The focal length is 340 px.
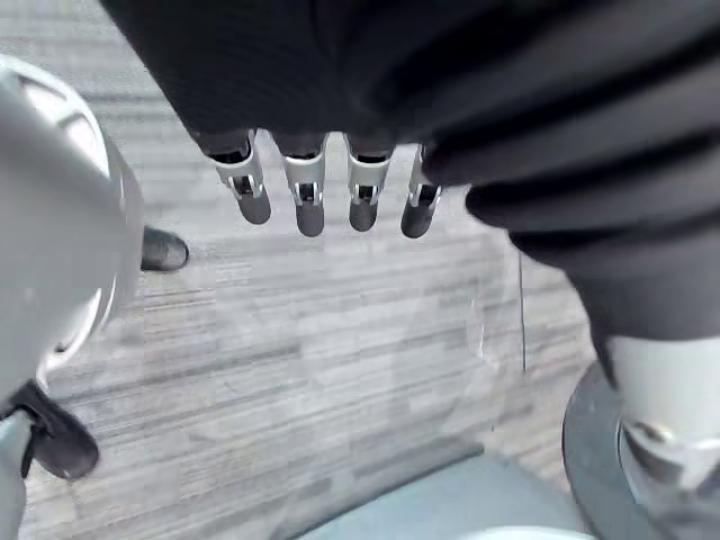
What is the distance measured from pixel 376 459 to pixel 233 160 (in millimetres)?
725

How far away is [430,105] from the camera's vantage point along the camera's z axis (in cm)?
6.2

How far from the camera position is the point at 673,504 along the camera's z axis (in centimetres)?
17.0

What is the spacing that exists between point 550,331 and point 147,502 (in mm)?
926

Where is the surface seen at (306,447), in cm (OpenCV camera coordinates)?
(-11.9, 31.8, 65.4)

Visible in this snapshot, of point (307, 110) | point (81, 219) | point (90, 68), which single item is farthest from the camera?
point (90, 68)

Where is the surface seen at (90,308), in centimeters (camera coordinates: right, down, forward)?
(-19.7, 2.0, 24.2)

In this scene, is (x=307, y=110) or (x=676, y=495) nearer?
(x=307, y=110)

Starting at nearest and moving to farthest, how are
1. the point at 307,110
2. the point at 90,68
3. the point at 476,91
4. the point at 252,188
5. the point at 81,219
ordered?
the point at 476,91 < the point at 307,110 < the point at 252,188 < the point at 81,219 < the point at 90,68

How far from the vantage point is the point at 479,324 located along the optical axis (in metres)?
0.79

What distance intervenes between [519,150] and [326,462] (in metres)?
0.73

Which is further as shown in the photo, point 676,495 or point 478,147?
point 676,495

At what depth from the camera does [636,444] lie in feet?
0.46

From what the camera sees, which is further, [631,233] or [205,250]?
[205,250]

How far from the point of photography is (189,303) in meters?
0.56

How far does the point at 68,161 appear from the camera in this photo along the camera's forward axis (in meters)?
0.20

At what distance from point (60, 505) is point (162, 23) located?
74.1 centimetres

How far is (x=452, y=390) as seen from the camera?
776 millimetres

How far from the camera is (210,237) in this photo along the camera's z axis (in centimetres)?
56.7

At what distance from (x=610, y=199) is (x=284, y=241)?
58.5 centimetres

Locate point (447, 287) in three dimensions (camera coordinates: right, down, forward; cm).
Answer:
(17.2, 1.4, 74.8)

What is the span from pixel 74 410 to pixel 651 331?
27.52 inches

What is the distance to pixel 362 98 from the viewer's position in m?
0.07
